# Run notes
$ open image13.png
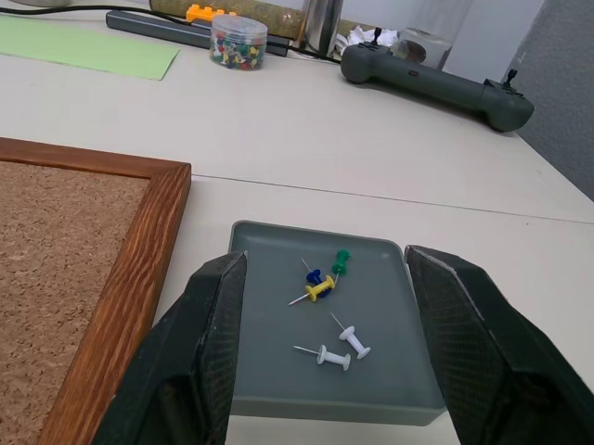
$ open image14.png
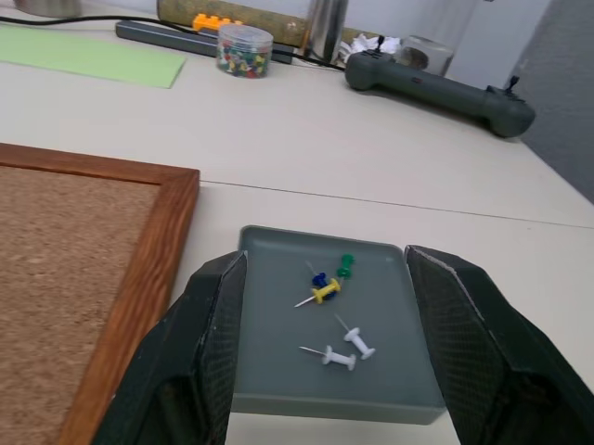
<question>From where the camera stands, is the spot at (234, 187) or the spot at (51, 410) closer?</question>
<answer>the spot at (51, 410)</answer>
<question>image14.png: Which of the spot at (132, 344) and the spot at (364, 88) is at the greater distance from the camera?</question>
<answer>the spot at (364, 88)</answer>
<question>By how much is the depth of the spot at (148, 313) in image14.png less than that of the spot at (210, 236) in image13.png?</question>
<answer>0.050 meters</answer>
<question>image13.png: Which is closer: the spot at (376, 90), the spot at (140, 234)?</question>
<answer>the spot at (140, 234)</answer>
